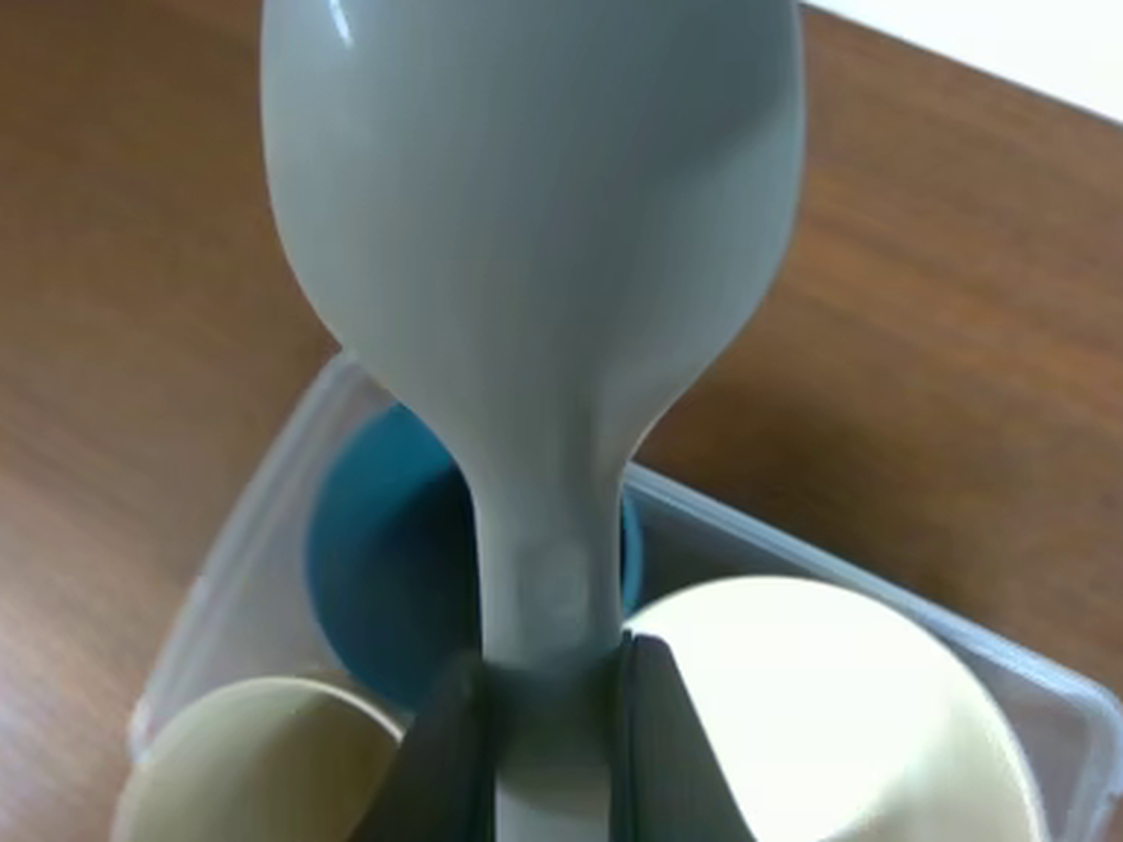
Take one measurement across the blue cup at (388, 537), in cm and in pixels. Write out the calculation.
Physical span ≈ 7.8 cm
Edges: (382, 417), (398, 703)
Apparent span = sqrt((398 - 382)^2 + (703 - 417)^2) = 286 px
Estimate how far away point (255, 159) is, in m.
0.534
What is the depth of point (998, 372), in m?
0.441
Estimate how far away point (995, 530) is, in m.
0.422
